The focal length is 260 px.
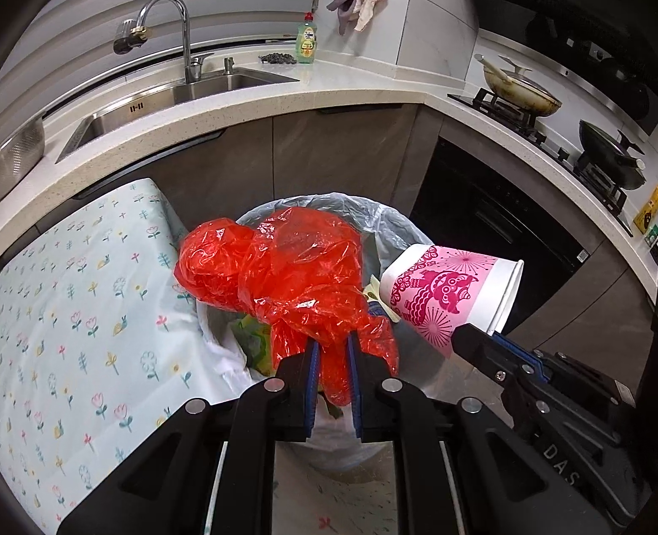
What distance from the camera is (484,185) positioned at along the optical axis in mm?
651

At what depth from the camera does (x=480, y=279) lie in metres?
0.132

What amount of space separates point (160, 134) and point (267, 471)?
0.445m

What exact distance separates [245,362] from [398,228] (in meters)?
0.218

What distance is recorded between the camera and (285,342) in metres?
0.117

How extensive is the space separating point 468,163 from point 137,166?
824 mm

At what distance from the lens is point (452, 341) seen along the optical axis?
0.131 meters

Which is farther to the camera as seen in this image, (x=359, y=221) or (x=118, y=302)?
(x=359, y=221)

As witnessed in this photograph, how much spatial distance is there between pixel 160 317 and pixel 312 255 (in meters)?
0.161

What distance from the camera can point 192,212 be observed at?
18.43 inches

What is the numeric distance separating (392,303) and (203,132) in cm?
40.3

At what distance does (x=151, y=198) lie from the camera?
28.5 centimetres

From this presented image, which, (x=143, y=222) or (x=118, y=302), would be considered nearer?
(x=118, y=302)

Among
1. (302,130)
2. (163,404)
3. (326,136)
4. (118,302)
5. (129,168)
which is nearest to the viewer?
(163,404)

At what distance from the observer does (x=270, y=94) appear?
1.310 ft

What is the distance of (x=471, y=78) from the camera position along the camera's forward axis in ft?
2.869

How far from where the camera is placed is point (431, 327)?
147 mm

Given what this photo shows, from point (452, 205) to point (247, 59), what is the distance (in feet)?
3.040

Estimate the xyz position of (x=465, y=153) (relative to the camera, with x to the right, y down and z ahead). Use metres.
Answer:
(0.411, -0.342, 0.649)

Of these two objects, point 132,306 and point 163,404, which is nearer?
point 163,404

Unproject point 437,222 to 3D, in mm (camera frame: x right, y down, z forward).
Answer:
(392, -162, 870)

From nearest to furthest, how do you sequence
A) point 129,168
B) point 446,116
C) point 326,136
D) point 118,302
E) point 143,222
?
1. point 118,302
2. point 143,222
3. point 129,168
4. point 326,136
5. point 446,116

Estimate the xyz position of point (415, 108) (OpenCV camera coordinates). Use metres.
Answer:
(0.270, -0.500, 0.673)
